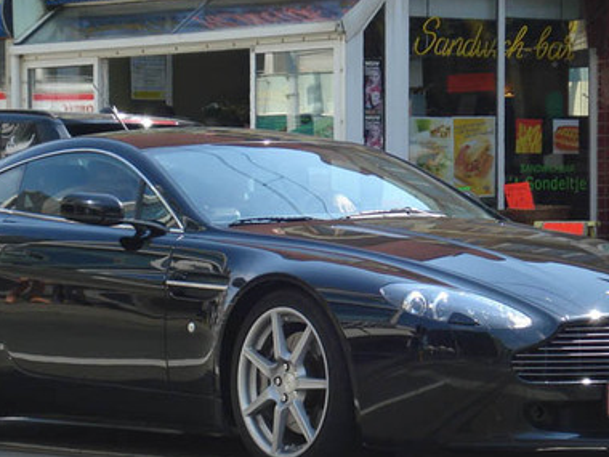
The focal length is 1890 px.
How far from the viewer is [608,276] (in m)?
7.32

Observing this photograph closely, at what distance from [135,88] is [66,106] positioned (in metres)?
1.06

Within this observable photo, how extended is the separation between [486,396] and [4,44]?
728 inches

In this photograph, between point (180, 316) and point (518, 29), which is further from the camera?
point (518, 29)

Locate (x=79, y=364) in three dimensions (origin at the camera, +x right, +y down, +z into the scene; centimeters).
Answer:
(-98, 59, 819)

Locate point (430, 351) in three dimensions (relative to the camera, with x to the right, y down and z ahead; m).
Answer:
(0.46, 0.45, 6.91)

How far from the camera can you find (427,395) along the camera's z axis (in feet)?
22.7

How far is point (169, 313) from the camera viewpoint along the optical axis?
7790mm

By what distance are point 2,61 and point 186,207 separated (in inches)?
678

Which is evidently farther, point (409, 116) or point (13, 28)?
point (13, 28)

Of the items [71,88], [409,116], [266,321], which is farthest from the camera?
[71,88]

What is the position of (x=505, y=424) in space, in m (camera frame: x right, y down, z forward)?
(0.73, 0.71, 6.90)

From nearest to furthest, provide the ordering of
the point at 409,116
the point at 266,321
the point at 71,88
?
the point at 266,321 < the point at 409,116 < the point at 71,88

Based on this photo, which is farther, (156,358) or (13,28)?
(13,28)

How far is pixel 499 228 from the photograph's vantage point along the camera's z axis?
27.0 ft

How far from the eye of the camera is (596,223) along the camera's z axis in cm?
1838

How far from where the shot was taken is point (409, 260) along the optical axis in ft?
23.8

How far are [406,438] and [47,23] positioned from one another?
17.7 metres

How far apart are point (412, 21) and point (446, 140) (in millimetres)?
1310

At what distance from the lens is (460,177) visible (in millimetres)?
19879

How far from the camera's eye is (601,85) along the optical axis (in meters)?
20.0

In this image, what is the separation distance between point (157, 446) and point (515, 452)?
164cm

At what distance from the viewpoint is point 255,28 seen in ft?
67.0
